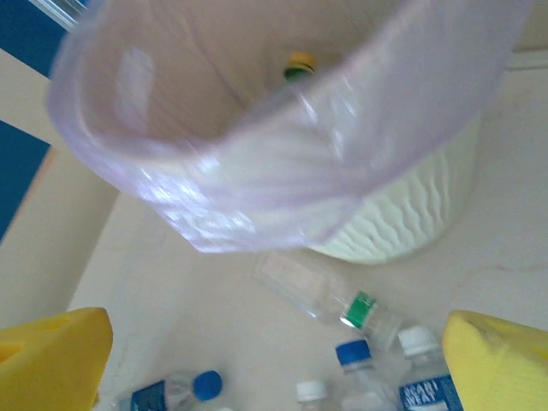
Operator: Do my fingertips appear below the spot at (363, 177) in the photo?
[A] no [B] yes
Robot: [B]
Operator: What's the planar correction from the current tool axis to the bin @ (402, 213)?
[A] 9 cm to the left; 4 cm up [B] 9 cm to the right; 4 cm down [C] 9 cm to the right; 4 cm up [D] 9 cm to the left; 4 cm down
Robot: [B]
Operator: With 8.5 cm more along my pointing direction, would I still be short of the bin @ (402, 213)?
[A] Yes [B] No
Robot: [A]
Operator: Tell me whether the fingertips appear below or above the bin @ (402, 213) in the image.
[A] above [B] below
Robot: [B]
